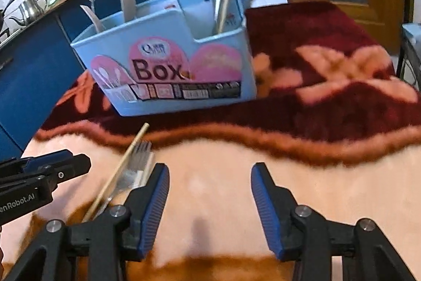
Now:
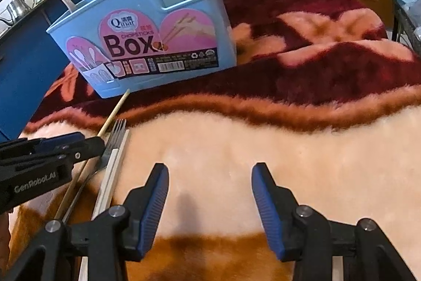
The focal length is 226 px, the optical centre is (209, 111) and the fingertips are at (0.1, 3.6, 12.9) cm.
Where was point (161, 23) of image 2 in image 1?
[192, 54]
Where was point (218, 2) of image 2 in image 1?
[246, 37]
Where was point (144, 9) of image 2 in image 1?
[177, 39]
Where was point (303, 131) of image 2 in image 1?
[318, 166]
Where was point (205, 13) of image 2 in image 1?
[235, 49]
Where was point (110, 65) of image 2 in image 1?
[135, 86]
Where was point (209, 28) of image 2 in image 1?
[237, 62]
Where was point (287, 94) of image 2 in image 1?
[304, 130]
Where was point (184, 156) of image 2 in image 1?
[210, 182]
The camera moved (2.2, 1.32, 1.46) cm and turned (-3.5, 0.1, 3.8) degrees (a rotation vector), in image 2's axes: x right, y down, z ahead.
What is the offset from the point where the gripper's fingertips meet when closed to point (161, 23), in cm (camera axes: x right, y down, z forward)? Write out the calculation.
In image 1: (192, 54)
Lens distortion: too large to triangulate
Depth ≈ 18.3 cm
Right of the camera ≈ -4.2 cm
Down from the camera ≈ -7.6 cm
Offset = (right, down, depth) - fingertips = (-4.2, -7.6, 18.3) - (0.1, 3.6, 12.9) = (-4.3, -11.2, 5.4) cm
Is that point where the fingertips would close? no
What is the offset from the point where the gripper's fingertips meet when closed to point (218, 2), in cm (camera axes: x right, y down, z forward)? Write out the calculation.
In image 1: (246, 37)
Lens distortion: noticeable, but triangulation still works here
Without the rotation = (246, 37) rotated by (3.5, -0.1, -3.8) degrees = (241, 19)
Parallax in x = 241 - 218 = 23 px
Pixels from centre = 241 - 209 = 32 px
Depth = (focal length × move right - pixels from centre × move ahead) / parallax = (226 × 2.2 - 32 × 1.46) / 23 = (497.2 - 46.72) / 23 = 450.48 / 23 = 19.6 cm
Right of the camera ≈ 0.9 cm
Down from the camera ≈ -10.3 cm
Offset = (right, down, depth) - fingertips = (0.9, -10.3, 19.6) - (0.1, 3.6, 12.9) = (0.8, -13.9, 6.7) cm
Is that point where the fingertips would close? no
